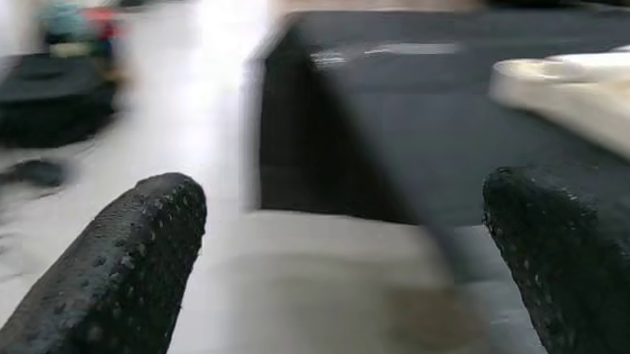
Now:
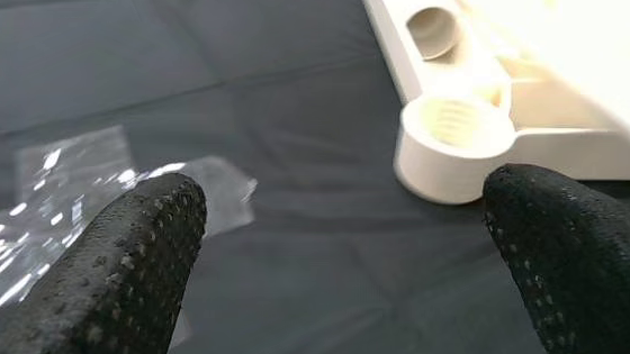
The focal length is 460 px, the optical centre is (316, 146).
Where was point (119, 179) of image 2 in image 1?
hidden
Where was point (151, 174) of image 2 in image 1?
hidden
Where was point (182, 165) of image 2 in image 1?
hidden
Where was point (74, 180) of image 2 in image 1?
hidden
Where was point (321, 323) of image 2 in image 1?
out of view
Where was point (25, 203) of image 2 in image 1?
hidden
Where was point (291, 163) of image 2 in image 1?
out of view
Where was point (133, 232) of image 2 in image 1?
on the gripper
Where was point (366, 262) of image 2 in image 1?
out of view
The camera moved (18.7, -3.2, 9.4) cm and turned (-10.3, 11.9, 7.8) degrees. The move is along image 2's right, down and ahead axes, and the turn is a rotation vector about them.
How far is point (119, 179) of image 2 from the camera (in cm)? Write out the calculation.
In image 1: hidden, so can't triangulate
Depth ~ 21.9 cm
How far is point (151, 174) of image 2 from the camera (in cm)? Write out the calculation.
In image 1: hidden, so can't triangulate
Depth ~ 22.2 cm
